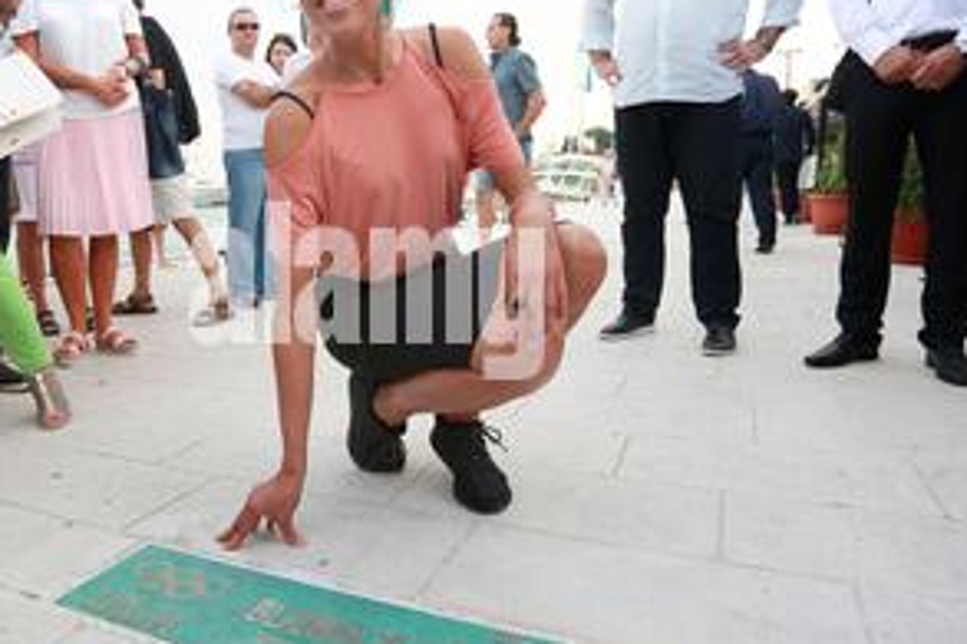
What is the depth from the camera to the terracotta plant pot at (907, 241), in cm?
509.8
